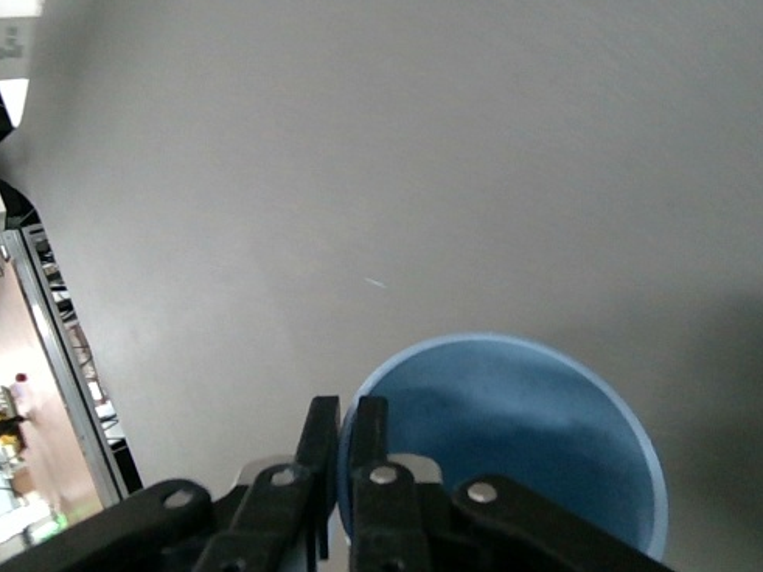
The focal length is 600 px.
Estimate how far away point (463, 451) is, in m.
0.18
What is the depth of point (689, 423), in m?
0.24
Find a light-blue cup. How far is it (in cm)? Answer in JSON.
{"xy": [485, 403], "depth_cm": 17.7}
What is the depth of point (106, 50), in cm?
61.9
